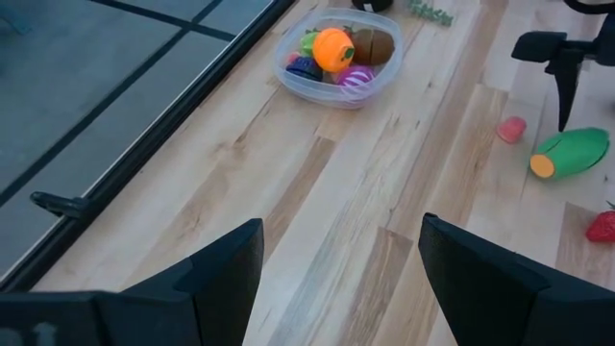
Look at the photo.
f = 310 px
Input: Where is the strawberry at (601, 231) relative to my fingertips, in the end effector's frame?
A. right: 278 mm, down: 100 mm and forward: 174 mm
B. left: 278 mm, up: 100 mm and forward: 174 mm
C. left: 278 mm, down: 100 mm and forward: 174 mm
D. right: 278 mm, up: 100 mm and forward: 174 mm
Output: A
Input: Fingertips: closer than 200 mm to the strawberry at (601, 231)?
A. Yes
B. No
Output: B
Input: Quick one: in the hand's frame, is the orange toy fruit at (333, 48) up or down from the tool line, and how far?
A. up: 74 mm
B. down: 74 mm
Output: A
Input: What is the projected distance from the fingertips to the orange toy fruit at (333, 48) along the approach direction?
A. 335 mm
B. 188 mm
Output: A
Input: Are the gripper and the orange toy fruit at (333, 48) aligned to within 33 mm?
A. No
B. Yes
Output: A
